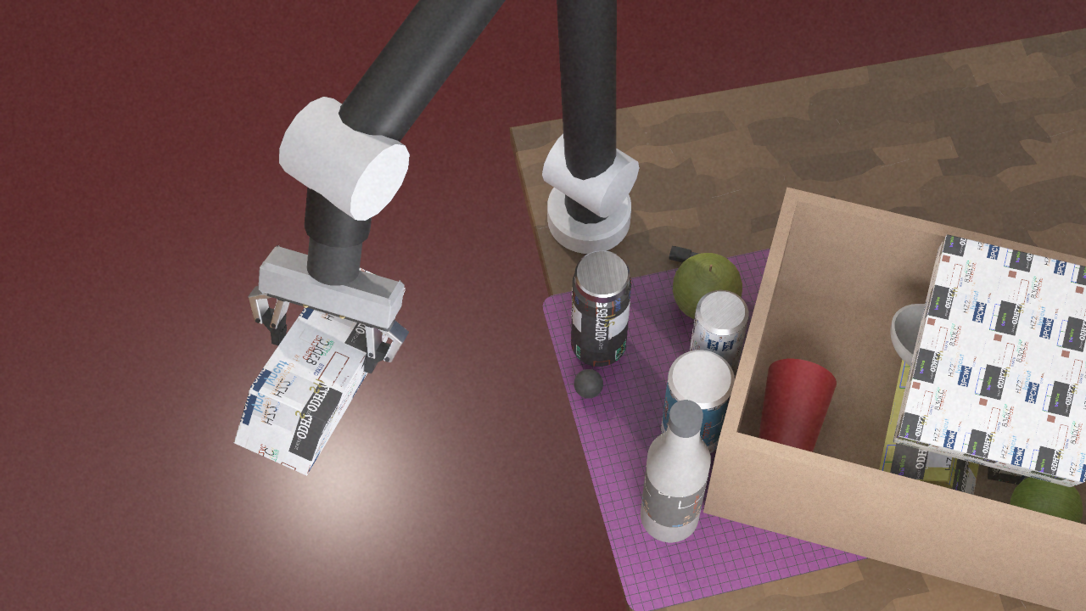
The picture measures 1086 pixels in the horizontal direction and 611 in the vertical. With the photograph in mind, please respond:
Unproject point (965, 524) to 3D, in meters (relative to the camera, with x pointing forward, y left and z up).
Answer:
(1.439, -0.392, -0.203)

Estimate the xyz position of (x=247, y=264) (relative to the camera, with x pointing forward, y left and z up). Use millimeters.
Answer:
(2573, 491, 68)

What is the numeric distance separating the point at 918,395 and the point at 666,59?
1.44m

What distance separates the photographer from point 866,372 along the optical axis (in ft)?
5.48

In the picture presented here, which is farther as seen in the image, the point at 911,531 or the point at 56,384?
the point at 56,384

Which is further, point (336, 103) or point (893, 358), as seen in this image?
point (893, 358)

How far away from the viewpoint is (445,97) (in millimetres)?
2748

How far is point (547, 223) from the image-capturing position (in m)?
1.77

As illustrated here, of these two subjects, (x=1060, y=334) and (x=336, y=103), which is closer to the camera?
(x=336, y=103)

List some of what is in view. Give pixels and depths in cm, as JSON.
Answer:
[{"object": "can", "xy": [702, 387], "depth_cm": 152.8}, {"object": "box", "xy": [305, 389], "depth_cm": 131.5}]

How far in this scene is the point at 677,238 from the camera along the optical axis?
5.783 feet

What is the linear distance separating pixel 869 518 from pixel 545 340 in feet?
3.49

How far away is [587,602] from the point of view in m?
2.27

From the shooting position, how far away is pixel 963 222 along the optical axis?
177.1 cm

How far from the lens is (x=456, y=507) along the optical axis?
92.57 inches

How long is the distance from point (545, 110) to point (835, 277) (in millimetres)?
1142

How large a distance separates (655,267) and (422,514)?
0.77 metres

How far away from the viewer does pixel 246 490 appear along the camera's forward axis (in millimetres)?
2367
